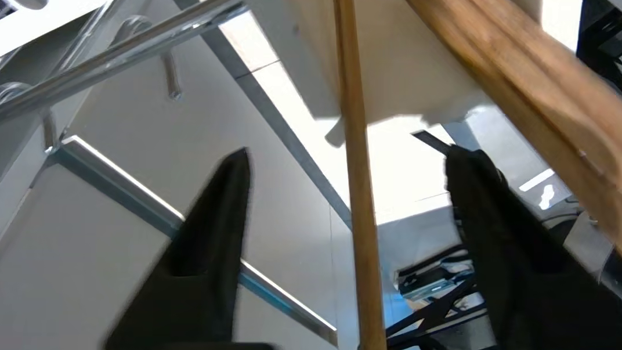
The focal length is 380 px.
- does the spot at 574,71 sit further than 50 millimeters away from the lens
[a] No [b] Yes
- b
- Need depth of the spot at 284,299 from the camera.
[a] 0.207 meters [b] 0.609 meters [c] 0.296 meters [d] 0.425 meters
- b
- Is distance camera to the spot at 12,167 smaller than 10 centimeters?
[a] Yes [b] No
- b
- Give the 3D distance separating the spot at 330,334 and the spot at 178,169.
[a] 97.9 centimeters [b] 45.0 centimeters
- b
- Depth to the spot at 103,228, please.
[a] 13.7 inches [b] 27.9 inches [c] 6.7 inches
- a
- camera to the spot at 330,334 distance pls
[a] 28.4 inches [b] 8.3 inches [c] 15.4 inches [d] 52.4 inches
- a
